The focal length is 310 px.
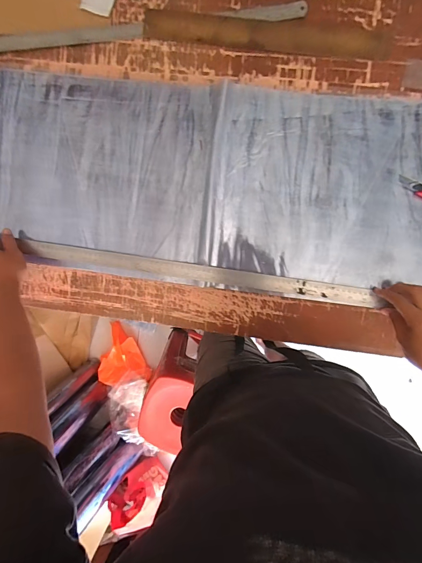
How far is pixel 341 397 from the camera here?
0.368m

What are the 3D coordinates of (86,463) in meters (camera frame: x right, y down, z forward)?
(-0.493, 0.721, 1.221)

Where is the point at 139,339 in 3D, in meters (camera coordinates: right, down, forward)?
(-0.352, 0.288, 1.524)

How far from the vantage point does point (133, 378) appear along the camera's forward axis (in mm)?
1405

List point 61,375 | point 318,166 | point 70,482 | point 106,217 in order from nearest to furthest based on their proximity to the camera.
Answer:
point 318,166, point 106,217, point 70,482, point 61,375

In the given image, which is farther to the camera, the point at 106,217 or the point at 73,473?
the point at 73,473

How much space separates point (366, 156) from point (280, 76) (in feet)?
0.697

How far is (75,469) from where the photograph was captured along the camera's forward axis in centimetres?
118.7

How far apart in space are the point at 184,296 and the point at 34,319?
1014 millimetres

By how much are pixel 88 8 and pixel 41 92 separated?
17.8cm

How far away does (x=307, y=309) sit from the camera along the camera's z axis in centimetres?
58.4

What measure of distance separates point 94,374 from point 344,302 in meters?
1.320

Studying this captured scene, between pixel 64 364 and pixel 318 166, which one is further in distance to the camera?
pixel 64 364

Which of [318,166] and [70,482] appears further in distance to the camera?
[70,482]

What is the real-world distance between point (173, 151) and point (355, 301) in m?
0.438

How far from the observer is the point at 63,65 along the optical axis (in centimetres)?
59.3

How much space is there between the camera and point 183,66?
574 mm

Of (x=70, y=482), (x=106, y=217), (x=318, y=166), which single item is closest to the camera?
(x=318, y=166)

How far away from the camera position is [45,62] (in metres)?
0.596

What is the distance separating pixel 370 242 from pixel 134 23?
59.6 cm

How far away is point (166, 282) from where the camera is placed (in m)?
0.610

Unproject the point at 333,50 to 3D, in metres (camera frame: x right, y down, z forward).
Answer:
(0.219, -0.412, 0.548)

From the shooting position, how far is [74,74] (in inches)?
23.26
